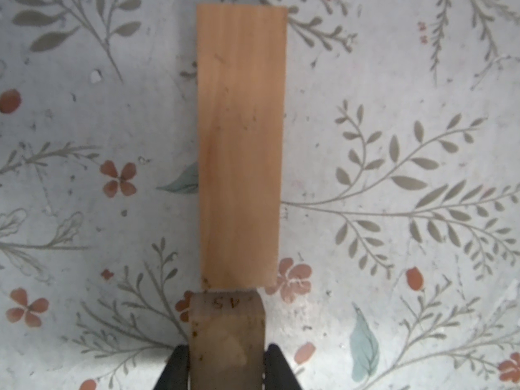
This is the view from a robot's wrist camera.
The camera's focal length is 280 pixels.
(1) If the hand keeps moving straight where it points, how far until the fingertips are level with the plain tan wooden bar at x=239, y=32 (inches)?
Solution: 0.9 in.
